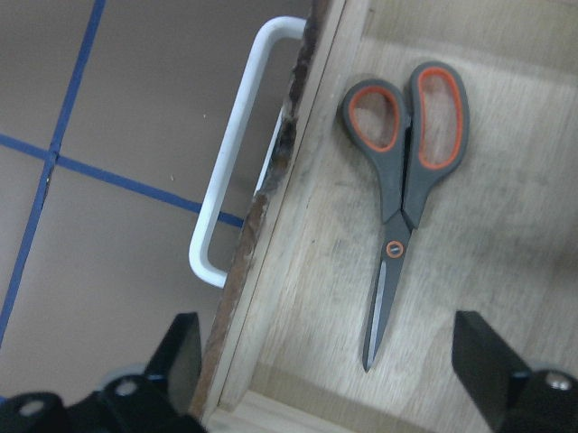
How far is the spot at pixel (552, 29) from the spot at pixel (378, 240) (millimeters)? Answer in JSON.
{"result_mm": 166}
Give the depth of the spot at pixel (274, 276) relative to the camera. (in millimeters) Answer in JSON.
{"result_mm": 247}
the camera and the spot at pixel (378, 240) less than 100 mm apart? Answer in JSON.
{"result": false}
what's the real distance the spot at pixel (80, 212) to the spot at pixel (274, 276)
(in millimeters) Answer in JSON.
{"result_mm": 242}
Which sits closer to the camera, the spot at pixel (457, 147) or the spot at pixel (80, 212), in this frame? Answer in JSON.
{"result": "spot at pixel (457, 147)"}
